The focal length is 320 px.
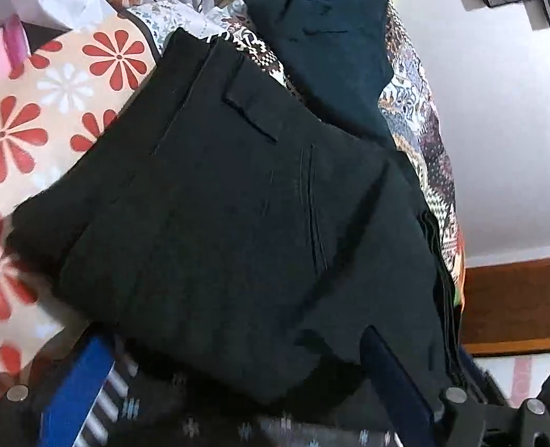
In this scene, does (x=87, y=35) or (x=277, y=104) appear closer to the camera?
(x=87, y=35)

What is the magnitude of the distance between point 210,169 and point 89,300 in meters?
0.083

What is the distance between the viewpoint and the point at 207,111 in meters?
0.160

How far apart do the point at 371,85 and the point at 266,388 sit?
497 mm

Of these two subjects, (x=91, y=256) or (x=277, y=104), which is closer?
(x=91, y=256)

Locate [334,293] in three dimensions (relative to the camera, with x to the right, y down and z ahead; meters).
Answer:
(0.029, 0.033, 0.151)

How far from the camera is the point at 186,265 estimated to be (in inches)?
4.50

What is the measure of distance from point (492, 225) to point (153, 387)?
2.536 metres

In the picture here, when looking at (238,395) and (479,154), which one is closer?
(238,395)

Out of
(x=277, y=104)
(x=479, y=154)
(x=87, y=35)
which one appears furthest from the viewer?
(x=479, y=154)

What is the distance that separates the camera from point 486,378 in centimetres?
24.3

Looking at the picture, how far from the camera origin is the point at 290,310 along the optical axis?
133 millimetres

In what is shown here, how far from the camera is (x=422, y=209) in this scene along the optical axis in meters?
0.281

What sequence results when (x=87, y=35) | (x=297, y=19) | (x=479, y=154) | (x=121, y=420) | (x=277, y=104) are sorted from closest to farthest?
(x=121, y=420) < (x=87, y=35) < (x=277, y=104) < (x=297, y=19) < (x=479, y=154)

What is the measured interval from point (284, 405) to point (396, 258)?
0.121 m

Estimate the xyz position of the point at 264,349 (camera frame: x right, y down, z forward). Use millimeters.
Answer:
(-3, 47, 115)

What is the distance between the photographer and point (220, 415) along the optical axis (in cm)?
10.0

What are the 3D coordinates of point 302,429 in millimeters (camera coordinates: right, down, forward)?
(13, 83, 111)

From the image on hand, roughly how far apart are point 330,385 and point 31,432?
11.8cm

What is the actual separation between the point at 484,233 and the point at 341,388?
2.538m

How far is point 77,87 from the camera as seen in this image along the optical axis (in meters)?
0.123

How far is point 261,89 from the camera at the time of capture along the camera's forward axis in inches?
7.52

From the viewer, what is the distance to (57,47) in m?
0.118
